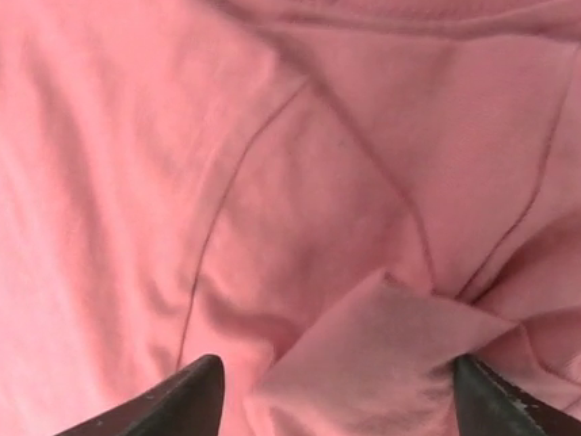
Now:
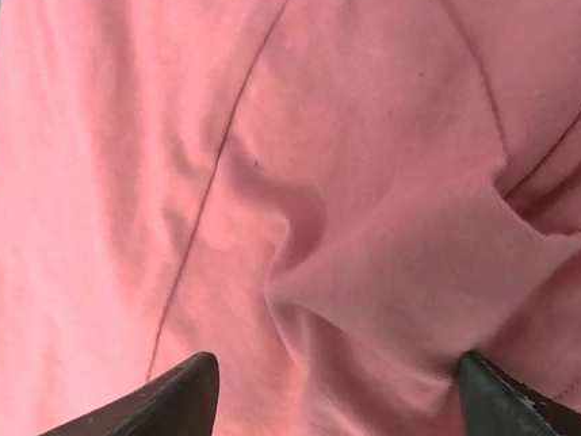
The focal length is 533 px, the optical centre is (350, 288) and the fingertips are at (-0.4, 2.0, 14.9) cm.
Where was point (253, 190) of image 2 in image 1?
[229, 322]
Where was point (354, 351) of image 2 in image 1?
out of view
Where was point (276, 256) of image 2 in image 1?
[256, 375]
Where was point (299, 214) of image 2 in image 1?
[274, 338]
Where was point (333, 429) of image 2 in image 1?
out of view
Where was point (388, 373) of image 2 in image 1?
out of view
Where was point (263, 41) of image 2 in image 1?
[221, 200]
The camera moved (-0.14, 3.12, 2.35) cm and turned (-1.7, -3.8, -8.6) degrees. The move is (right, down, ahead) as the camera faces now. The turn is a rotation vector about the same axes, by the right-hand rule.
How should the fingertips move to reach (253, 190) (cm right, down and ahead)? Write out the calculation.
Match in image 1: (229, 322)
Lens distortion: small
Corrected for the turn = (229, 322) rotated by (1.7, 3.8, 8.6) degrees = (263, 290)
Shift in y = 290 - 190 = 100 px
Pixels from centre = 290 - 288 = 2 px
Depth = (focal length * move down - pixels from centre * move ahead) / shift = (533 * 3.12 - 2 * 2.35) / 100 = (1662.96 - 4.7) / 100 = 1658.26 / 100 = 16.6 cm
Right of the camera = (x - centre x) * depth / focal length = (253 - 350) * 16.6 / 533 = -3.0 cm
Down from the camera = (y - centre y) * depth / focal length = (190 - 288) * 16.6 / 533 = -3.1 cm
Offset = (right, down, depth) - fingertips = (-3.0, -3.1, 16.6) - (-0.4, 2.0, 14.9) = (-2.6, -5.1, 1.7) cm
Between the fingers? no
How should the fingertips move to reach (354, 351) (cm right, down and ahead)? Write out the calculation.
Match in image 1: out of view, so can't triangulate
Estimated depth ~ 15.0 cm
Right of the camera = (x - centre x) * depth / focal length = (354 - 350) * 15.0 / 533 = 0.1 cm
Down from the camera = (y - centre y) * depth / focal length = (351 - 288) * 15.0 / 533 = 1.8 cm
Offset = (right, down, depth) - fingertips = (0.1, 1.8, 15.0) - (-0.4, 2.0, 14.9) = (0.5, -0.2, 0.1) cm
Between the fingers? yes
